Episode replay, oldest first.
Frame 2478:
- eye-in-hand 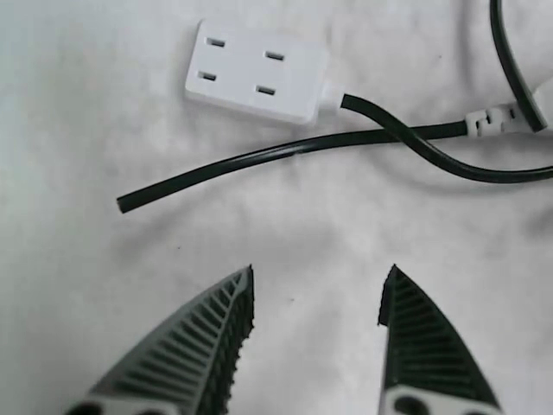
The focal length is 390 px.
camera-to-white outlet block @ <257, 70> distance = 13.3 centimeters
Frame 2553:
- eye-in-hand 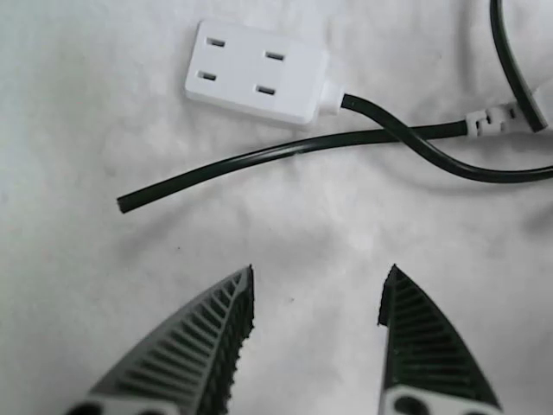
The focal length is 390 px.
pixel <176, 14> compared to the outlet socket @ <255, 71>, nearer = the outlet socket @ <255, 71>
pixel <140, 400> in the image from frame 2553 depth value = 7.5 centimeters
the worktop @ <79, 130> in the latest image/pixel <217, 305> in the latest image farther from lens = the worktop @ <79, 130> in the latest image
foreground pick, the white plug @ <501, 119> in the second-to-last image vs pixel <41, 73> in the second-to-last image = the white plug @ <501, 119> in the second-to-last image
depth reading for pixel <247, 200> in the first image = 15.5 centimeters
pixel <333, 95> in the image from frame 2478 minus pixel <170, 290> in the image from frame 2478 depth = -2.4 centimeters
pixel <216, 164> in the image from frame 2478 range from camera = 14.3 centimeters
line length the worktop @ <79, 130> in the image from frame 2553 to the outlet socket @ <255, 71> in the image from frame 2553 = 8.5 centimeters
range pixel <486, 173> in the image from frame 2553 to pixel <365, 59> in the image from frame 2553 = 6.0 centimeters
